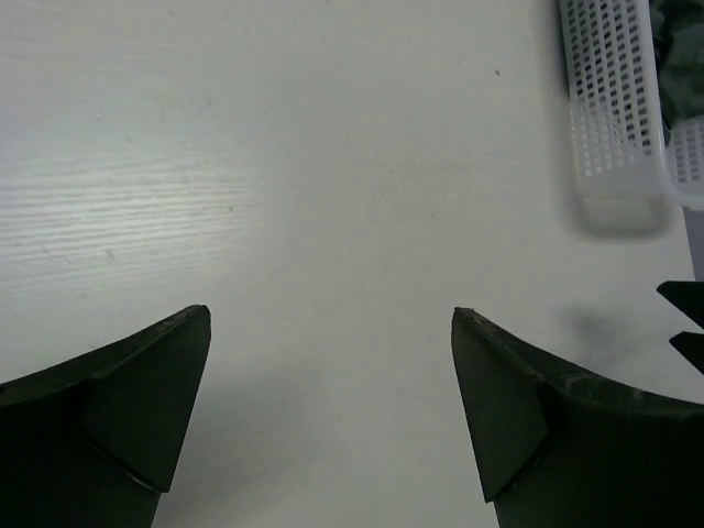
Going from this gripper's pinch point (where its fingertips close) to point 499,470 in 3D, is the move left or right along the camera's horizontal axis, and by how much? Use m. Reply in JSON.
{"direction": "right", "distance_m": 0.042}

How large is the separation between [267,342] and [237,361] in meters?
0.024

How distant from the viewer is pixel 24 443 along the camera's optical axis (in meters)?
0.066

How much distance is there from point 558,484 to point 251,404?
24.2cm

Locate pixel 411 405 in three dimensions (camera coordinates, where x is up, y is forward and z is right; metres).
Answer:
(-0.114, 0.358, 0.057)

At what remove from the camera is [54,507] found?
0.075m

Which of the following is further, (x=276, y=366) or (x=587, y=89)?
(x=587, y=89)

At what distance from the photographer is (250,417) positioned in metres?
0.287

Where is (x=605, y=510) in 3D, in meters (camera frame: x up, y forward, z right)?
(-0.037, 0.065, 0.040)

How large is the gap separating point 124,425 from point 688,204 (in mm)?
525

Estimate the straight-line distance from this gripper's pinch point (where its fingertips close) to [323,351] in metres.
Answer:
0.176

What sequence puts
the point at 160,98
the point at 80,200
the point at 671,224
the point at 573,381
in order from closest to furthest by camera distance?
the point at 573,381
the point at 80,200
the point at 160,98
the point at 671,224

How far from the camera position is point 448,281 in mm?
390

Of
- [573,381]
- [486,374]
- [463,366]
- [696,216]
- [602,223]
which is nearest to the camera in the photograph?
[573,381]

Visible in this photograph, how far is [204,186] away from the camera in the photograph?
283 mm

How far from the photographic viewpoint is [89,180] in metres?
0.249

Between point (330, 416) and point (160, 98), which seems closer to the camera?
point (160, 98)

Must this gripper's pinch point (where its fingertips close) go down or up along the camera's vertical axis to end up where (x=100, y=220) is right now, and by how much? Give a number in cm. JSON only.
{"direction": "up", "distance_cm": 4.5}

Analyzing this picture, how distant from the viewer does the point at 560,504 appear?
0.246ft

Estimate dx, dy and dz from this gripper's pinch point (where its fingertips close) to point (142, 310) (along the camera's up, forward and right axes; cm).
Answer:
(-0.9, 10.9, -11.6)

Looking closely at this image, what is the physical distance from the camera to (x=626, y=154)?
440 millimetres

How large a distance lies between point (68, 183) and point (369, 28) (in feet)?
0.875

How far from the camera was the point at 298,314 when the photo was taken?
1.022ft

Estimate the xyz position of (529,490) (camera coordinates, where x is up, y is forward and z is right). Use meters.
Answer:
(-0.044, 0.085, 0.037)

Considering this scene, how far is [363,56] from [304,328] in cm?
23.0

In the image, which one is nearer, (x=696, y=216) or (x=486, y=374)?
(x=486, y=374)

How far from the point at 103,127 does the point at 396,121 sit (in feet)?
0.742
